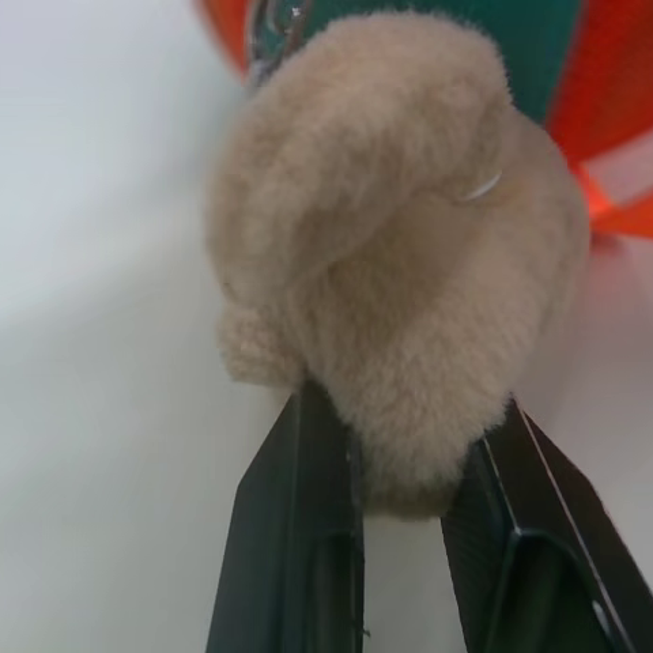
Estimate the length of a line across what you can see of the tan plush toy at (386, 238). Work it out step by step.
Actual size ≈ 5.1 cm
Edge pixels: (298, 386), (498, 53)
Apparent size = √((498 − 298)² + (386 − 53)²) = 388 px
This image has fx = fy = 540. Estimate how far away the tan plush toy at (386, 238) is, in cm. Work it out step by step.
Depth = focal length × actual size / apparent size = 540 × 5.1 / 388 = 7.1 cm
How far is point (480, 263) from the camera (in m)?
0.070
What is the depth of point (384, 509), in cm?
7.2
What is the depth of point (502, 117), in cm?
7.1
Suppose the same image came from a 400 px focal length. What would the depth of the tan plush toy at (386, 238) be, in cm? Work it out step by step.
Depth = focal length × actual size / apparent size = 400 × 5.1 / 388 = 5.3 cm
